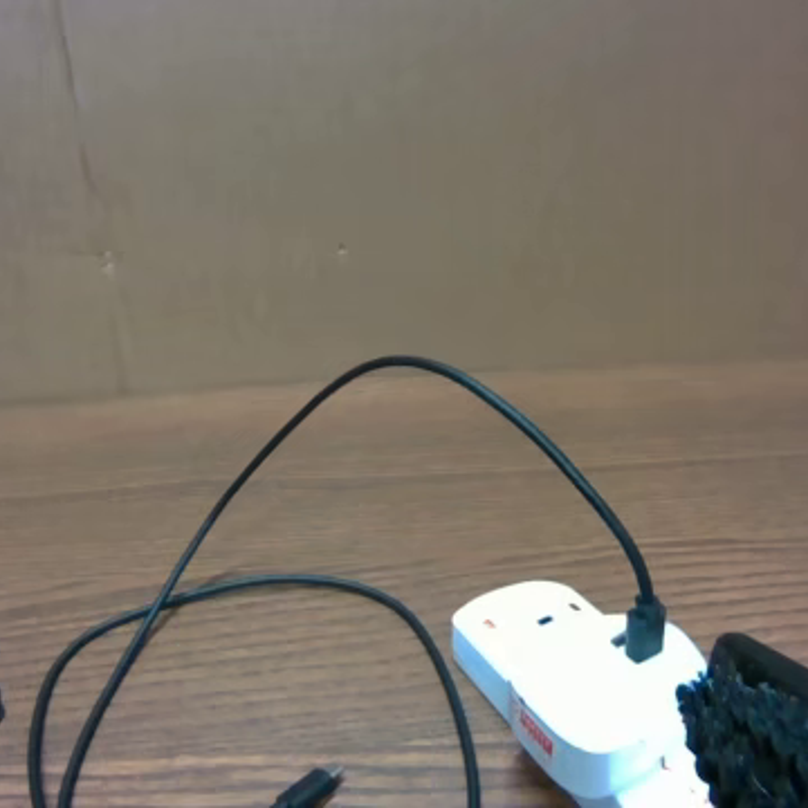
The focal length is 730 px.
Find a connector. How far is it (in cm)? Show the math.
Position in the image: (645, 616)
Edge pixels: (645, 602), (645, 658)
Size in the image = 658 - 602 = 56 px
True size ≈ 2.1 cm
Distance from the camera = focal length * true size / size in the image = 730 * 2.1 / 56 = 27.4 cm
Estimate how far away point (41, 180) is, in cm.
55.9
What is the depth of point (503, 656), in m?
0.300
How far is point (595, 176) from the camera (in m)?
0.561
